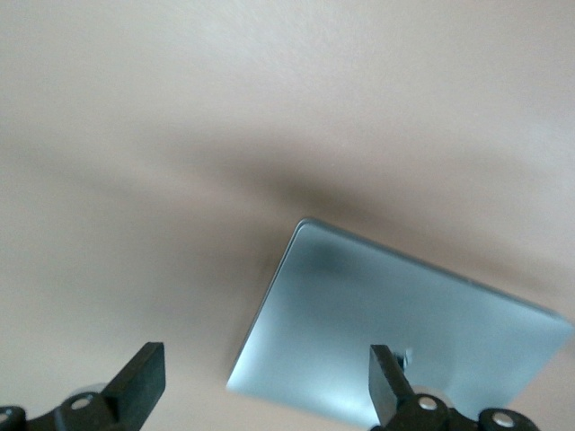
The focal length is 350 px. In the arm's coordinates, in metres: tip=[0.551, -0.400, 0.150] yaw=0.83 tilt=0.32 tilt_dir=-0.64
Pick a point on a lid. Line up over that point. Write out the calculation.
Lid: pixel (395, 333)
Where the gripper would land: (272, 221)
Gap right in the image ≈ 0.119 m
Gap up in the image ≈ -0.123 m
Image right, in the arm's axes = (cos(yaw), sin(yaw)) = (cos(0.83), sin(0.83)) = (0.675, 0.738)
Image up, in the arm's axes = (-sin(yaw), cos(yaw)) = (-0.738, 0.675)
Move = gap right × image right + gap up × image up = 0.119 × (0.675, 0.738) + (-0.123) × (-0.738, 0.675) = (0.171, 0.005) m
Target = tip + move = (0.551, -0.400) + (0.171, 0.005) = (0.722, -0.395) m
Length of the move = √(0.171² + 0.005²) = 0.171 m
Lined up before the move (within 0.02 m)? 0.171 ≥ 0.02, so no
